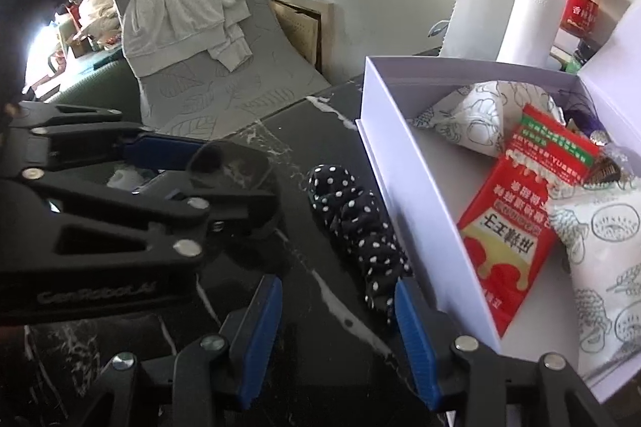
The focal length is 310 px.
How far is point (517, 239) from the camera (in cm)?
14.7
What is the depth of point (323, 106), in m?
0.253
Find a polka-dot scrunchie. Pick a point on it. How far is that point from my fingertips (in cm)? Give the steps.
Where the fingertips would meet: pixel (340, 287), depth ≈ 12.9 cm
Polka-dot scrunchie: pixel (349, 211), depth ≈ 16.0 cm
Ahead = object depth - fingertip depth = 16.0 - 12.9 = 3.1 cm
Right of the fingertips ≈ 0.5 cm
Down from the fingertips ≈ -3.2 cm
Straight-line distance = √(ahead² + right² + down²) = √(3.1² + 0.5² + (-3.2)²) = 4.5 cm
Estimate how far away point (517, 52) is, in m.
0.241
